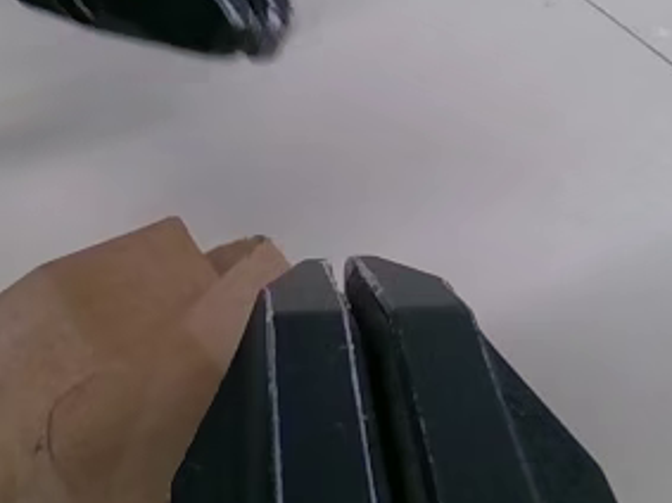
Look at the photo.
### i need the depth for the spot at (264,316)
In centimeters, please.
8.1 cm

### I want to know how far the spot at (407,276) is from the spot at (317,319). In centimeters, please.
1.6 cm

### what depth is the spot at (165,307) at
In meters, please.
0.110 m

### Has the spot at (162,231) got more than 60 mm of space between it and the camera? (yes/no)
yes

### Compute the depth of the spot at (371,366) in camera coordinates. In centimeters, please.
7.6 cm

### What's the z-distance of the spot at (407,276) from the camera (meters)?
0.092 m

